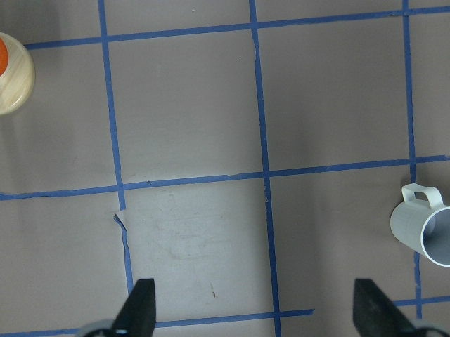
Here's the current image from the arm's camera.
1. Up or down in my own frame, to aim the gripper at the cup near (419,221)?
Down
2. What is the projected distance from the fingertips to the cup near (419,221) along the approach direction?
Around 11.8 in
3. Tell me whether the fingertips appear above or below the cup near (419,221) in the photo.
Below
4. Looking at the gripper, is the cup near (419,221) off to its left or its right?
Right
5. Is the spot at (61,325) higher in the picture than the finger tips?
No
